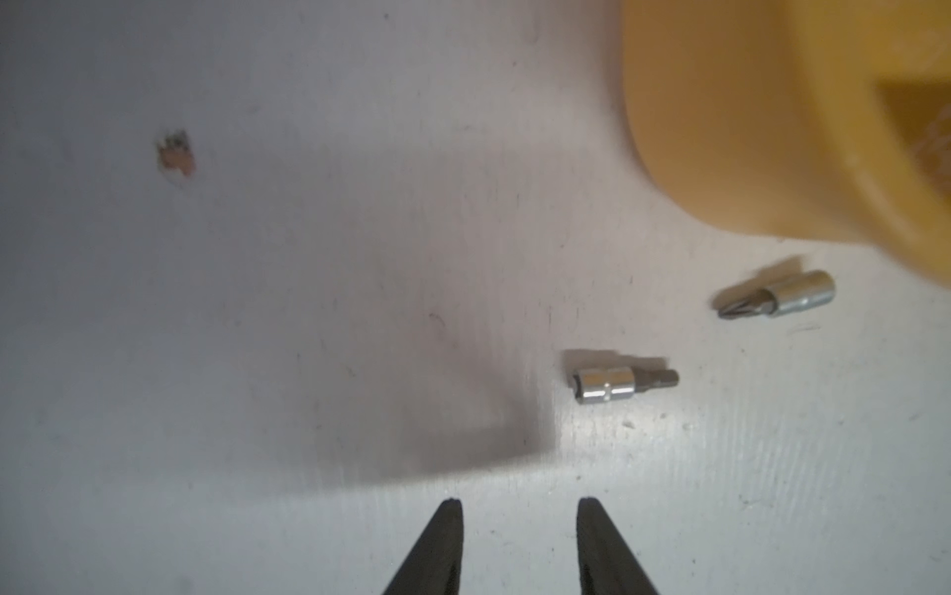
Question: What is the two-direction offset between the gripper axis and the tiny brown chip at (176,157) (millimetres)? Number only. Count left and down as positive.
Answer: [81, -82]

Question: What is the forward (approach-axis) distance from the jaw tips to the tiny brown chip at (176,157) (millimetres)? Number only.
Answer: 30

